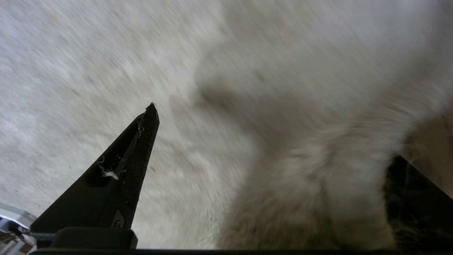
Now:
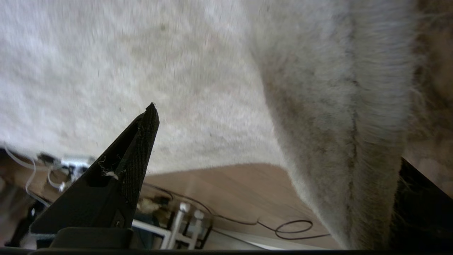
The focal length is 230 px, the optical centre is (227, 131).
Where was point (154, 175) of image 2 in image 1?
hidden
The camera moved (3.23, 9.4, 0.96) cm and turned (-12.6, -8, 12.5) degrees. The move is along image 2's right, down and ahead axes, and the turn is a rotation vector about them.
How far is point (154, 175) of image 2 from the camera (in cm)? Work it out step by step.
In image 1: hidden, so can't triangulate
Depth by eye ≈ 82.0 cm
